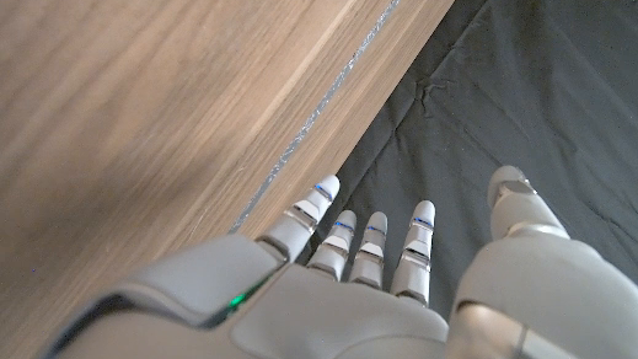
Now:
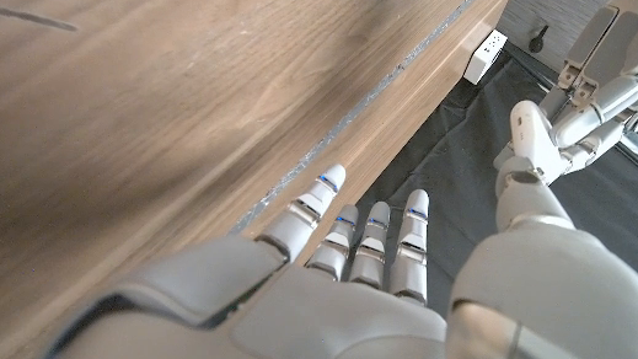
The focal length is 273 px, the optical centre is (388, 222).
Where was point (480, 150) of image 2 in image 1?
[523, 17]
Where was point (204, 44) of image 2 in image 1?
out of view
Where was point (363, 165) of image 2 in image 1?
[411, 34]
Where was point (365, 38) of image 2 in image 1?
out of view
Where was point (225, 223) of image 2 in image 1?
[325, 80]
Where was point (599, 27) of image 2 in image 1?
out of view
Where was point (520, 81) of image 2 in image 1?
out of view
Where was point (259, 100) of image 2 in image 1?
out of view
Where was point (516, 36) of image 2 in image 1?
out of view
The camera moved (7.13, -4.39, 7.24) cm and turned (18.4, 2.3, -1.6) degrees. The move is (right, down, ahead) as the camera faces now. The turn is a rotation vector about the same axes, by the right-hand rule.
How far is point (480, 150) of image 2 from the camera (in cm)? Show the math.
Same point in image 1: (523, 17)
Lens distortion: small, but non-square pixels can throw off triangulation
Estimated depth ≈ 74.4 cm
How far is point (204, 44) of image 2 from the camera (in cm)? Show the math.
Same point in image 1: out of view, so can't triangulate
Estimated depth ≈ 14.9 cm
